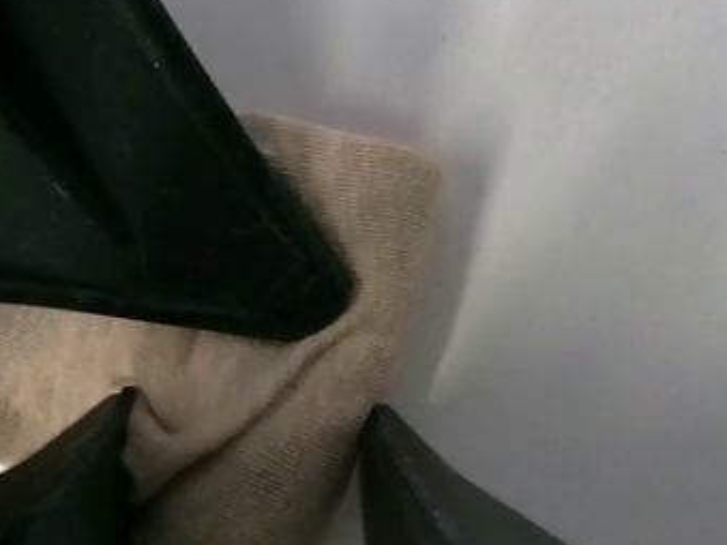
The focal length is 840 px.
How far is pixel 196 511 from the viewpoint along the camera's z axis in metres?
0.14

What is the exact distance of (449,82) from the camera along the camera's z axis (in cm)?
15.9

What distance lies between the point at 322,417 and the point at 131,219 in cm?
4.6

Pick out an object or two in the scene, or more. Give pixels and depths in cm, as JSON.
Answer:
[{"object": "tan sock", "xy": [247, 445], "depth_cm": 13.7}]

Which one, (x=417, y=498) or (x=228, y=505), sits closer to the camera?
(x=417, y=498)

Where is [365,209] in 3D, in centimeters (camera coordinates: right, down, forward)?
(0.0, -1.1, 14.5)

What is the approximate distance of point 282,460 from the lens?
137mm

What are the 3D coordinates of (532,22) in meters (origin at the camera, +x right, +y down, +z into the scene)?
(0.030, -0.045, 0.156)

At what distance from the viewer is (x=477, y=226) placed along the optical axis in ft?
0.51

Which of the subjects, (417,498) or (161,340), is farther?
(161,340)

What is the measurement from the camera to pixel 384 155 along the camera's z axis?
0.15 meters

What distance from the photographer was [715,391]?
142mm

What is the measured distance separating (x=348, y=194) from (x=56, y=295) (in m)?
0.05

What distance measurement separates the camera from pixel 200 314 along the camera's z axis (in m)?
0.13

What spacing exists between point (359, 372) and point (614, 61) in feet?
0.23

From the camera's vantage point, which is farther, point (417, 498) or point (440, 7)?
point (440, 7)

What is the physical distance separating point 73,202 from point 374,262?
0.05m

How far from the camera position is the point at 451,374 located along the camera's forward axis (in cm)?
15.3
